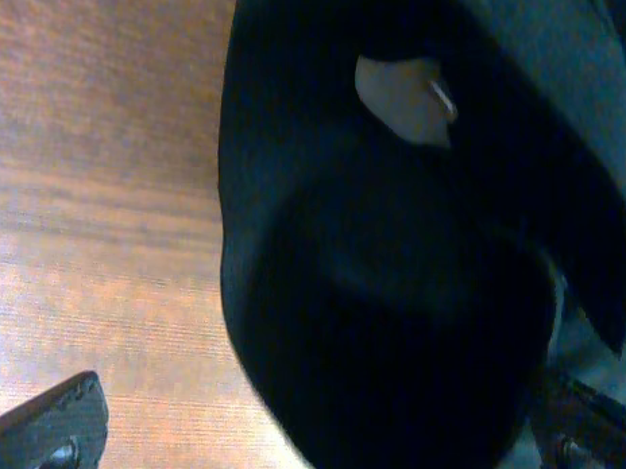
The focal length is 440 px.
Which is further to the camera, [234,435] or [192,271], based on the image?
[234,435]

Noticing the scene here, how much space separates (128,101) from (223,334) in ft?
0.291

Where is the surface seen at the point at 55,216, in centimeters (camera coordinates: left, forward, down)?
(8.2, 14.0, -0.6)

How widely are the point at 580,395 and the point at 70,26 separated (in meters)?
0.156

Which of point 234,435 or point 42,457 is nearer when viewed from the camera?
point 42,457

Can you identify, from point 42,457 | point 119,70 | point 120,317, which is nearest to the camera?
point 42,457

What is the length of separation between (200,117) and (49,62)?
4.5cm

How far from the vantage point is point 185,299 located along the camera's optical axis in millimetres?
160

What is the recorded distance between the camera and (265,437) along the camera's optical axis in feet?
0.615

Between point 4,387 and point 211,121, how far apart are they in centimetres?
11.6

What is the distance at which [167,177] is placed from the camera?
0.479 feet

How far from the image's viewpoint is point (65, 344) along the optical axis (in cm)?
15.3

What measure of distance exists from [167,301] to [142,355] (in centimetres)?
2.3

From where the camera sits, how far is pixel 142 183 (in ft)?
0.475

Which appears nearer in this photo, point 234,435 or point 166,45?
point 166,45

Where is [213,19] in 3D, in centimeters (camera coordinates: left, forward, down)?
(3.1, 13.6, -6.7)

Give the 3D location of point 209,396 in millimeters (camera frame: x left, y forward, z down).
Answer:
(41, 174, 65)

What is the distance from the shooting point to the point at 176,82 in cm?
13.9

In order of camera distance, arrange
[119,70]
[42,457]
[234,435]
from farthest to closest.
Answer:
[234,435], [119,70], [42,457]

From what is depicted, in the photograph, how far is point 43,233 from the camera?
141 mm

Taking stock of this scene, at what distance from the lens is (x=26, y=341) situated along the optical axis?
0.149 metres

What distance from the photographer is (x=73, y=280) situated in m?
0.147
